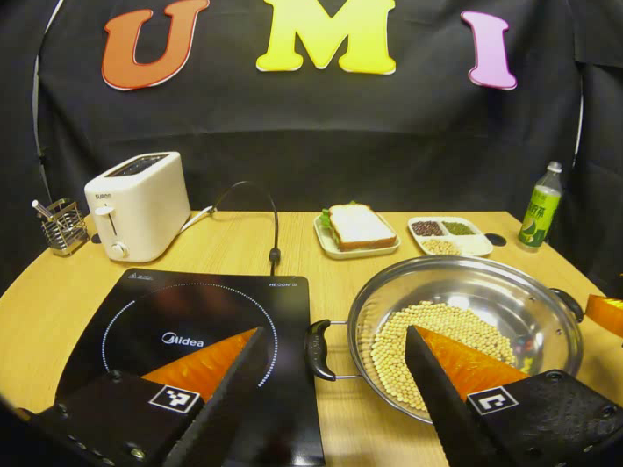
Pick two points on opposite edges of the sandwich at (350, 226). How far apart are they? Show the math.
True size ≈ 11.0 cm
Edge pixels: (327, 228), (386, 224)
Size in pixels = √((386 − 327)² + (228 − 224)²) = 59 px
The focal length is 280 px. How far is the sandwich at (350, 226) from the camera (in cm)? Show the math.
Depth = focal length × true size ÷ size in pixels = 280 × 11.0 ÷ 59 = 52.2 cm
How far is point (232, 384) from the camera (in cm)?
8.4
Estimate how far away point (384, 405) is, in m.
0.210
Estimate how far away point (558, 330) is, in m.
0.237
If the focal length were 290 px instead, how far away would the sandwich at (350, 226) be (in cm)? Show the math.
Depth = focal length × true size ÷ size in pixels = 290 × 11.0 ÷ 59 = 54.1 cm
